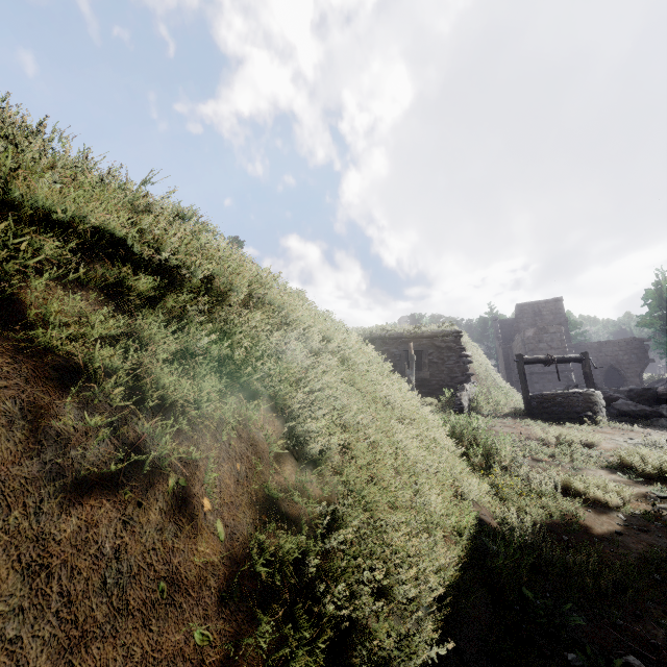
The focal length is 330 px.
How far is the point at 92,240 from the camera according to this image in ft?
5.80

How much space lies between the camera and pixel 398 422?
12.6 feet

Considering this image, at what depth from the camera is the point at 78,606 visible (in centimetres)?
106

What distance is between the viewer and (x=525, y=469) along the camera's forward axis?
17.0ft

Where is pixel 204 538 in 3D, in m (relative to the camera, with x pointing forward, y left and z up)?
(1.42, 0.55, -0.87)

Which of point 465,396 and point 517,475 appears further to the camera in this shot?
point 465,396

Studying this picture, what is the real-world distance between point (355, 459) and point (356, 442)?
46cm

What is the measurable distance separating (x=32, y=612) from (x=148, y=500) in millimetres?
411

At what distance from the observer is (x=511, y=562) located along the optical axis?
2.94 m

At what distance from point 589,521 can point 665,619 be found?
1490 mm

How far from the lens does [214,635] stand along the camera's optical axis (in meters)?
1.28

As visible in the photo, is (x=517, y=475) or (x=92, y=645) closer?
(x=92, y=645)

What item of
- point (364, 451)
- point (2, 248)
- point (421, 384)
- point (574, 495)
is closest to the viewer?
point (2, 248)

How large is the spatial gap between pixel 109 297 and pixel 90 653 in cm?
141

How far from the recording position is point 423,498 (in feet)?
8.66

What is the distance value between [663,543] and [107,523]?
5105mm

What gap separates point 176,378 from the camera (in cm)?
165

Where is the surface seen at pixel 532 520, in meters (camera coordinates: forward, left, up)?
(3.80, -2.26, -2.13)

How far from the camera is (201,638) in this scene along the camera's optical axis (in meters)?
1.25

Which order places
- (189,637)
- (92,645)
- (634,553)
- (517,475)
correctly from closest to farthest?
(92,645), (189,637), (634,553), (517,475)

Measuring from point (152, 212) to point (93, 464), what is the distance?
61.8 inches

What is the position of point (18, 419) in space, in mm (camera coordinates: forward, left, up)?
(1168, 1104, -301)

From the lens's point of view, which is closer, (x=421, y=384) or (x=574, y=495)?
(x=574, y=495)
